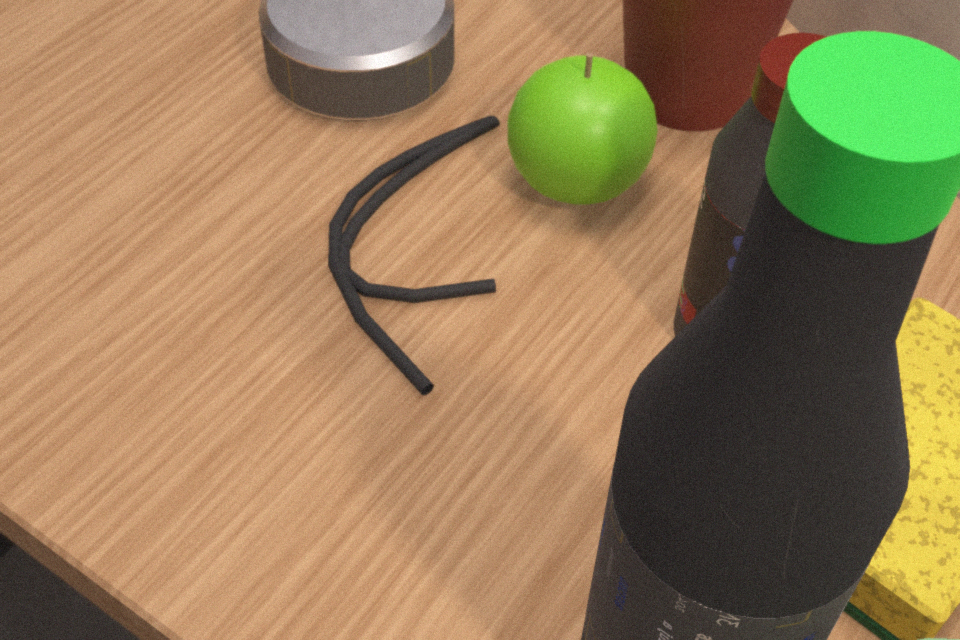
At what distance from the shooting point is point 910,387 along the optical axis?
1.298 ft

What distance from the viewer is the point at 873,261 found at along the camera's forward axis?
0.614ft

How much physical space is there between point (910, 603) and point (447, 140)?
26.2cm

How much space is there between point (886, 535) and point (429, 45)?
0.271 metres

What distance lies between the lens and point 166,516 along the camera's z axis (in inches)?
15.51

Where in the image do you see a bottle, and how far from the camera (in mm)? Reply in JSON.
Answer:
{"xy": [788, 369], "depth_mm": 209}

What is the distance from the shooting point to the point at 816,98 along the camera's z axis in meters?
0.178

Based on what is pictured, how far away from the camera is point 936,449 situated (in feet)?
1.247

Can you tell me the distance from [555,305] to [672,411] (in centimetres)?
22.2

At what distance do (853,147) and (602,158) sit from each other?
0.281 meters

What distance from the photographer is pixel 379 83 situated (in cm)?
49.9

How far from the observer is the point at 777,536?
229 mm

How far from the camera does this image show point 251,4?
570 mm

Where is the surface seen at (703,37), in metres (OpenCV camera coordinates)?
(0.088, -0.111, 0.470)

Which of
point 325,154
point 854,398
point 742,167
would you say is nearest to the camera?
point 854,398

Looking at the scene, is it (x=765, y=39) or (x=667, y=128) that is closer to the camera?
(x=765, y=39)

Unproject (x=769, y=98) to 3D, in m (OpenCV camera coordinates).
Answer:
(0.085, -0.065, 0.350)

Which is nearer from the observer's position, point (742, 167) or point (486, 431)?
point (742, 167)
